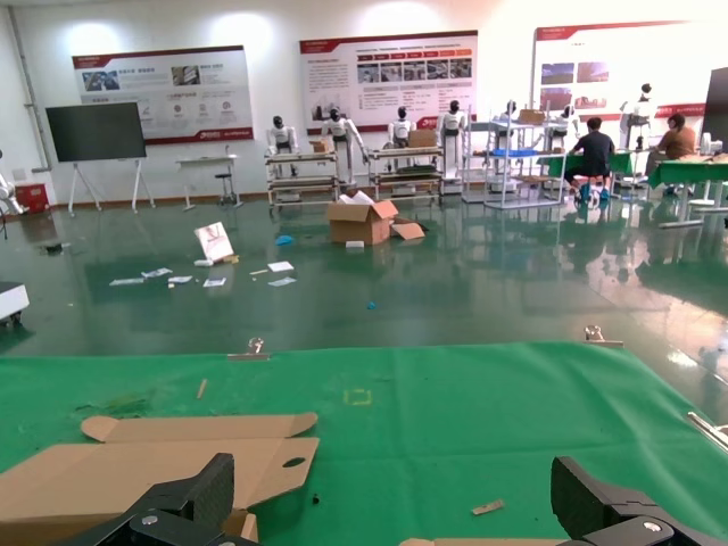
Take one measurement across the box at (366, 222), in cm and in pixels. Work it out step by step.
Real size ≈ 58.4 cm
Edge pixels: (330, 224), (389, 222)
Size in pixels = √((389 − 330)² + (224 − 222)²) = 59 px
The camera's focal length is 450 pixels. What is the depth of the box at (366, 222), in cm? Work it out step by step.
Distance from the camera = focal length × real size ÷ size in pixels = 450 × 58.4 ÷ 59 = 445.4 cm
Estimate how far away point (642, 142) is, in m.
5.93
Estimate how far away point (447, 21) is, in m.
6.04
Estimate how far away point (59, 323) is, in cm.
295.8
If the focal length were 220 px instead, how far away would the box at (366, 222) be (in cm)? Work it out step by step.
Distance from the camera = focal length × real size ÷ size in pixels = 220 × 58.4 ÷ 59 = 217.8 cm
